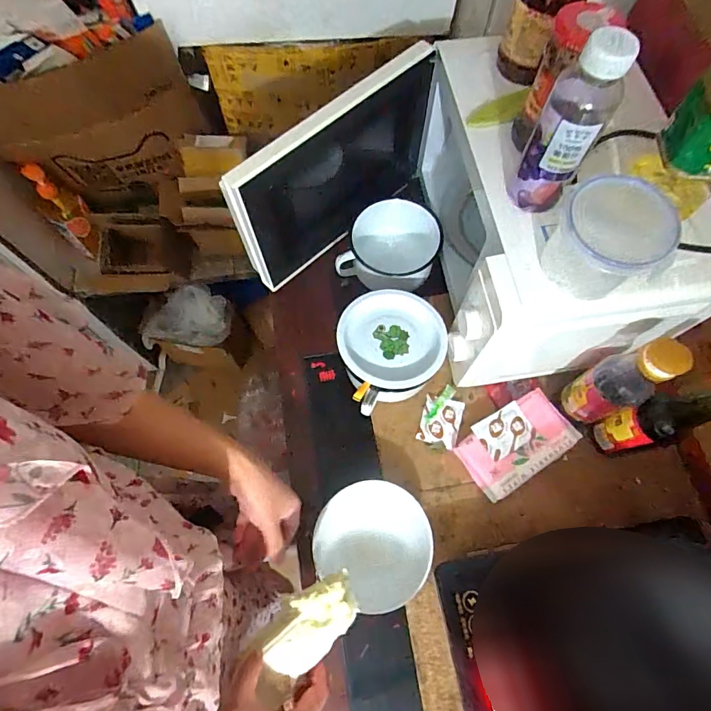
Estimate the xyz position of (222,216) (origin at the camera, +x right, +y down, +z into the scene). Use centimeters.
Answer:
(-28.0, -29.3, 91.5)

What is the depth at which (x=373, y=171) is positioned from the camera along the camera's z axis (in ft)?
2.493

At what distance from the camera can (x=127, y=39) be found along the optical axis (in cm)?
65.9

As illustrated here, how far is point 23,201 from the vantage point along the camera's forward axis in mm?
923

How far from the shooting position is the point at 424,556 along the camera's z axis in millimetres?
541

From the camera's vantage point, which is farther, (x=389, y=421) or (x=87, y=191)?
(x=87, y=191)

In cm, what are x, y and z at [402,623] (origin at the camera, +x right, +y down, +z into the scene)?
(6.1, 35.2, 56.8)

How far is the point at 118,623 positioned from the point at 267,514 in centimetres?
27.3

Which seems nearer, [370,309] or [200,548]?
[200,548]

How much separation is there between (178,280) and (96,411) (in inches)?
31.21

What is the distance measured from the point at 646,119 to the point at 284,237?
1.622 feet

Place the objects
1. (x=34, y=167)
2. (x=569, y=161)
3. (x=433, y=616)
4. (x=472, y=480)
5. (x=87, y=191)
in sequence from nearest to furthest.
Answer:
(x=569, y=161) < (x=433, y=616) < (x=472, y=480) < (x=34, y=167) < (x=87, y=191)

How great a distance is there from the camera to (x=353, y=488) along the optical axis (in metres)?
0.570

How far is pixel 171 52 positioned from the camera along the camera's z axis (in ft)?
2.458

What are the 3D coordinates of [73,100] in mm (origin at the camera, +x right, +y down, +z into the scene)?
(-464, -420, 714)

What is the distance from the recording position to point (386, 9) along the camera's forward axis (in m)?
0.700

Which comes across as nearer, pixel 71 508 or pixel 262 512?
pixel 71 508

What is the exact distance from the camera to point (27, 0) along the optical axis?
0.592 meters

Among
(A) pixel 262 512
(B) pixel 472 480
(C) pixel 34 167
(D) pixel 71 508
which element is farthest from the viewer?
(C) pixel 34 167

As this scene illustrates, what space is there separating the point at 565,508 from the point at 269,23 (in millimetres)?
867

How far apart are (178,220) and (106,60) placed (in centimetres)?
30.5

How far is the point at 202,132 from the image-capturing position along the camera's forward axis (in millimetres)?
898

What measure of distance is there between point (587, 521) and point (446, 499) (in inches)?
7.27
